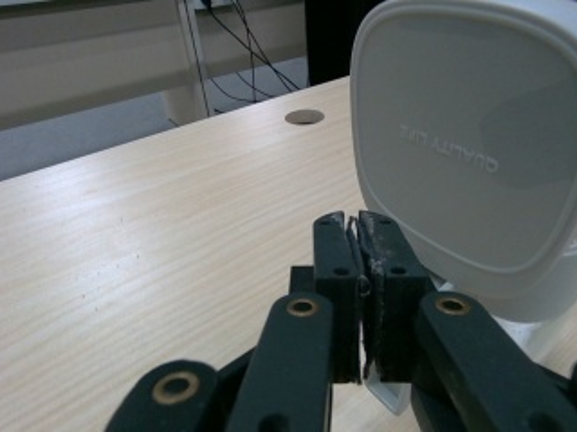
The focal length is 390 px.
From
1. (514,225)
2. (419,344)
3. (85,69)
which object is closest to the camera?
(419,344)

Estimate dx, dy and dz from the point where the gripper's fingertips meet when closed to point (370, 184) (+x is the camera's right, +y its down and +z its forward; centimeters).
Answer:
(1.1, -1.9, 2.8)

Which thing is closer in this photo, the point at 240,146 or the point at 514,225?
the point at 514,225

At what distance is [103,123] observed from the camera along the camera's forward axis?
2.250 m

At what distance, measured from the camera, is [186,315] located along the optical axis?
245 millimetres

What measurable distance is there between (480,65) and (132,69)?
1693 millimetres

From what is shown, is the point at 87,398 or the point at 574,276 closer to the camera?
the point at 574,276

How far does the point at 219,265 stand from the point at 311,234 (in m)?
0.072

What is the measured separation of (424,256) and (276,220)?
20.2 centimetres

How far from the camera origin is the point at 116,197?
14.32 inches

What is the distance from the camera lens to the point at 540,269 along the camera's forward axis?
98mm

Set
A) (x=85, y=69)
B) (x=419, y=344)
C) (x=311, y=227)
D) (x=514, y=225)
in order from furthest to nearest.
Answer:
1. (x=85, y=69)
2. (x=311, y=227)
3. (x=514, y=225)
4. (x=419, y=344)

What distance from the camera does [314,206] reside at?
0.329 m

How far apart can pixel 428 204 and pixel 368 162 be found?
0.027m

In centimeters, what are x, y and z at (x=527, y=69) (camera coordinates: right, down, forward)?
(5.1, -3.1, 7.9)

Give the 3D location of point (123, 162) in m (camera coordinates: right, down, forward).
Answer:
(-0.168, -0.055, 0.417)

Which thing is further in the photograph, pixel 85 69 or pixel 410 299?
pixel 85 69

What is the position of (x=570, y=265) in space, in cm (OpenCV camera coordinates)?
(9.5, 1.7, 12.3)

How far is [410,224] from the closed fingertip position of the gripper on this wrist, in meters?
0.030

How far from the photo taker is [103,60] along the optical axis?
1.511 m

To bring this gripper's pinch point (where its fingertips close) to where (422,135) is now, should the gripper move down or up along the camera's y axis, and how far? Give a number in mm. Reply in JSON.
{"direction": "up", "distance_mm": 31}

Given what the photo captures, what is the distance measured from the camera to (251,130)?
18.17 inches

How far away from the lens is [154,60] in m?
1.564

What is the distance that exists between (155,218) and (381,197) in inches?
9.43

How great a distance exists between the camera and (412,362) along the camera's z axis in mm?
79

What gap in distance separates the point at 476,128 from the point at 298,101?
1.492ft

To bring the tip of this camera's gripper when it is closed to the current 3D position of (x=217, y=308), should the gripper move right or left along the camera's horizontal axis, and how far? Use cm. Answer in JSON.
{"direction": "left", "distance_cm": 6.3}
